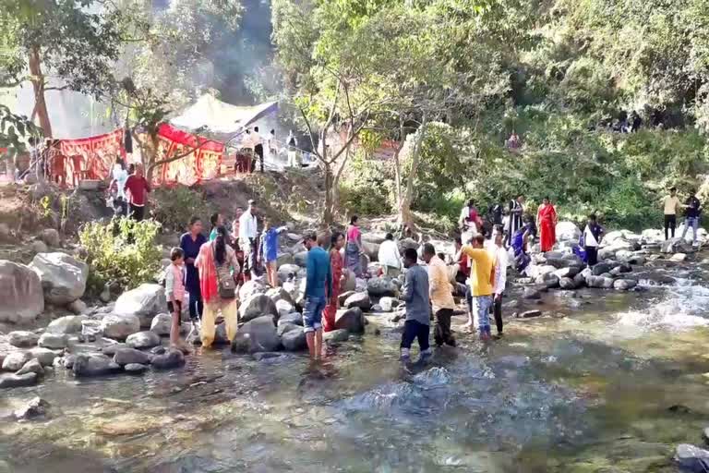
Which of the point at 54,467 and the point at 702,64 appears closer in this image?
the point at 54,467

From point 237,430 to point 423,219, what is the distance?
15.1 meters

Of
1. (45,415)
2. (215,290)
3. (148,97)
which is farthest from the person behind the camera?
(148,97)

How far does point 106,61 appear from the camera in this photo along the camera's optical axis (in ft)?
57.5

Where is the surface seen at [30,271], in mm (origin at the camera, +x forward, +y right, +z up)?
(10156, -4744, -508)

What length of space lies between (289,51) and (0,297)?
88.3 feet

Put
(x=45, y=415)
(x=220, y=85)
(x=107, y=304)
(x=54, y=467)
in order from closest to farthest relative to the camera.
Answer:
(x=54, y=467) → (x=45, y=415) → (x=107, y=304) → (x=220, y=85)

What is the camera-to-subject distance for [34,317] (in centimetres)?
1008

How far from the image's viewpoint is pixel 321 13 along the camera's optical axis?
17234mm

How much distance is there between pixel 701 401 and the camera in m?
7.37

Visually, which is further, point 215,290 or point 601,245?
point 601,245

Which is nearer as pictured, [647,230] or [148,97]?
[148,97]

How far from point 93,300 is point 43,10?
25.1 ft

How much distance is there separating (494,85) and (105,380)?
1691 cm

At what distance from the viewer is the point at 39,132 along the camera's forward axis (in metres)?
3.92

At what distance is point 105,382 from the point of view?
8.12 meters

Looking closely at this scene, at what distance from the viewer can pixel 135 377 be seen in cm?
826

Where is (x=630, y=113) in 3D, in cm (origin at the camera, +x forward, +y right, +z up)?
(2819, 1125, 502)

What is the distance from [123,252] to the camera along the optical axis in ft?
38.9

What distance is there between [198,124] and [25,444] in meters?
20.1

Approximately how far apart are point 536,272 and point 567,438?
29.0ft

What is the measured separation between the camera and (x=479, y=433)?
6645 mm

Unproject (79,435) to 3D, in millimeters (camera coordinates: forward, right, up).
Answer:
(6449, -2557, -1852)
